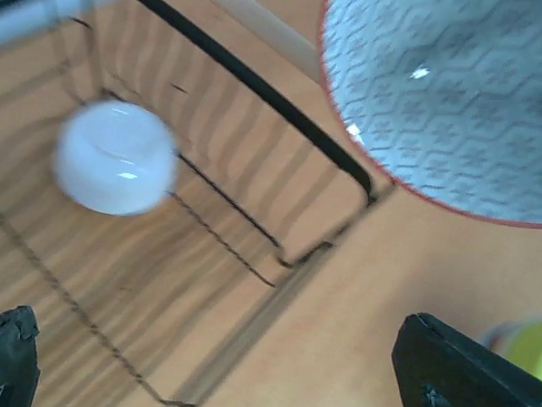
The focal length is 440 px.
[request] Would a gripper starting at the right edge of the image have less or more risk of hitting the white bowl @ (114, 158) than one at the left edge?
[reply] less
[request] Someone directly in front of the camera, looking back at it, wants to face the white bowl @ (114, 158). Should they turn right or left?
[reply] right
[request] If the left and right halves of the photo were swapped, would the part of the dish rack @ (152, 302) end up in the right half?
[reply] yes
